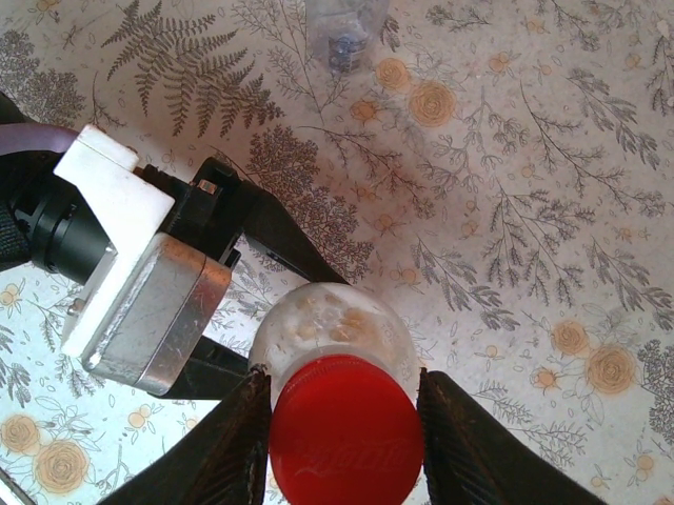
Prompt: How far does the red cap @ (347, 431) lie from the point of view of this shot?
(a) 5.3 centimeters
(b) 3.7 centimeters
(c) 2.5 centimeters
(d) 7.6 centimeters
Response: (d) 7.6 centimeters

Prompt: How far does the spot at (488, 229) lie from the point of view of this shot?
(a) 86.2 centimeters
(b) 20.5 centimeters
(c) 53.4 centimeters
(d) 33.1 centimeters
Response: (d) 33.1 centimeters

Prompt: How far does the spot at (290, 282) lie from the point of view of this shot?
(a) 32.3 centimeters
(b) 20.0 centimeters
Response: (a) 32.3 centimeters

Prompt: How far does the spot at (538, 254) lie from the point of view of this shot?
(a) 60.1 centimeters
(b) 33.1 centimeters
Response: (b) 33.1 centimeters

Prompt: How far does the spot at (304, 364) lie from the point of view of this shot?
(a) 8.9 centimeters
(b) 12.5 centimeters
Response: (a) 8.9 centimeters

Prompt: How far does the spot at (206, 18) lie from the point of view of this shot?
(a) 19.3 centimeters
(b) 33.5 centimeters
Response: (b) 33.5 centimeters

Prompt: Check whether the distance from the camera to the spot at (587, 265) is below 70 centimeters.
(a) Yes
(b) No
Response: (a) Yes

